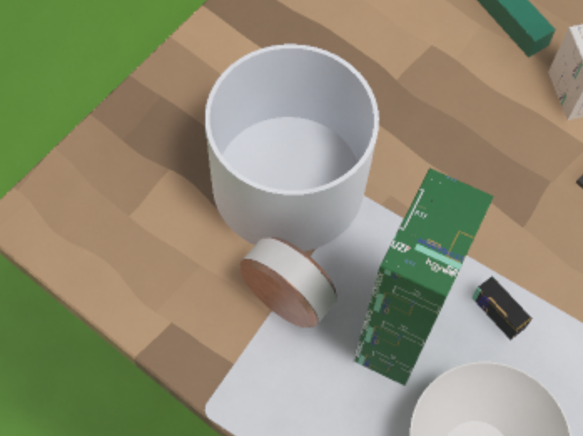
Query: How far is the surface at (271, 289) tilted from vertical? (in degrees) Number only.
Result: 0
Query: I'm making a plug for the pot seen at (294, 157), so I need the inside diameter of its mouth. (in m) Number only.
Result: 0.138
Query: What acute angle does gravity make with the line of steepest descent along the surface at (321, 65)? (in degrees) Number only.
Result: 0
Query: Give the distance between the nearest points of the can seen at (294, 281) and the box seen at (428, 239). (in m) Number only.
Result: 0.034
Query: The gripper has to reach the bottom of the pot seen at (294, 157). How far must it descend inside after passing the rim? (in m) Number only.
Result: 0.113
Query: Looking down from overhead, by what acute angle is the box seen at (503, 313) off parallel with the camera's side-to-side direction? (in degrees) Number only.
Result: 51
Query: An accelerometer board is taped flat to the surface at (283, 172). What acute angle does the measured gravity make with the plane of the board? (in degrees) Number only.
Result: 90
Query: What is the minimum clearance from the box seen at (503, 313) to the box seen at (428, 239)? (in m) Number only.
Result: 0.026
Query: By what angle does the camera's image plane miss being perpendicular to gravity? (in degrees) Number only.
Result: 26
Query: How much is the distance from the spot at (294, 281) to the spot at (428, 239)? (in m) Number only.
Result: 0.163
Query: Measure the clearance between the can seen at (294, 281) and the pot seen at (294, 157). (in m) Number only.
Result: 0.011
